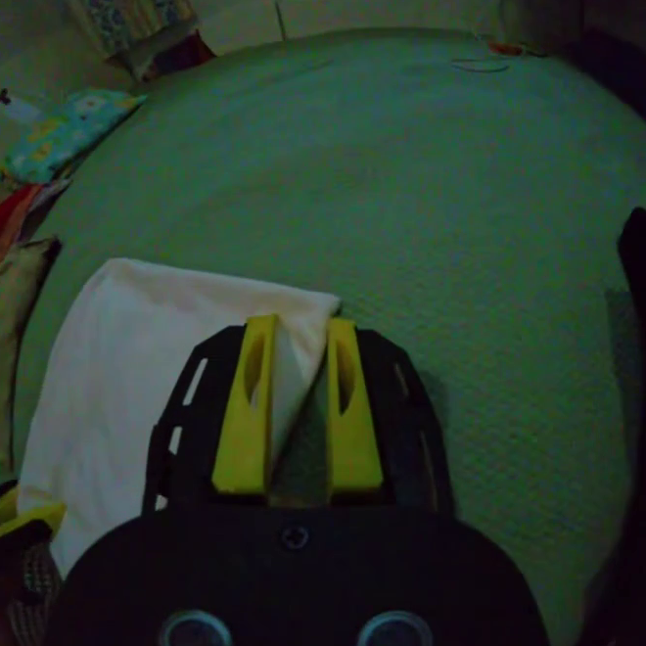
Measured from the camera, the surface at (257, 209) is 13 in away.
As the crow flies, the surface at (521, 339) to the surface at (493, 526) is 6 in.
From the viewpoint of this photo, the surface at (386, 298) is 10 in away.
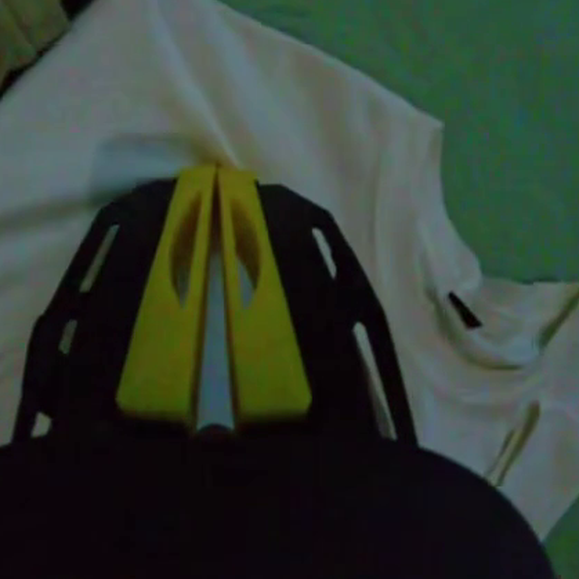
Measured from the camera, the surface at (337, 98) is 10 in away.
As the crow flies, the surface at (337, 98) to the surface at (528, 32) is 13 in.
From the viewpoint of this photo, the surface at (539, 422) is 14 in away.
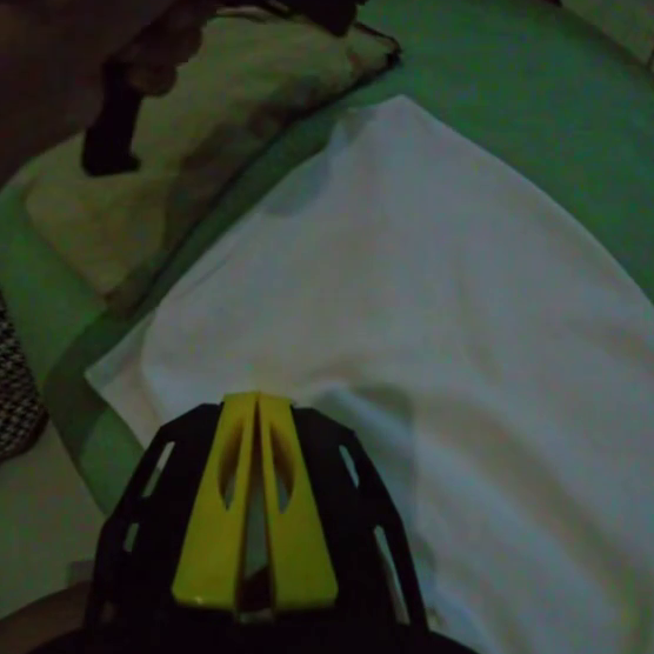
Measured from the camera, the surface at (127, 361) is 10 in away.
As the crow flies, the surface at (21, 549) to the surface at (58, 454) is 17 in.
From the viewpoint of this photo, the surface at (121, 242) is 12 in away.
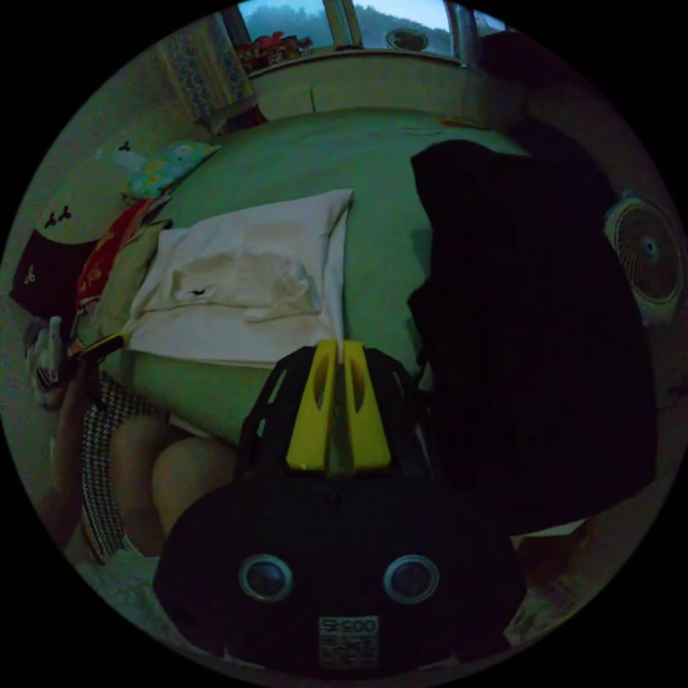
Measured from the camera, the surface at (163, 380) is 15 in away.
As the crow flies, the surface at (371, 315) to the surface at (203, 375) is 14 in.
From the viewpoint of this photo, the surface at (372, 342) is 12 in away.
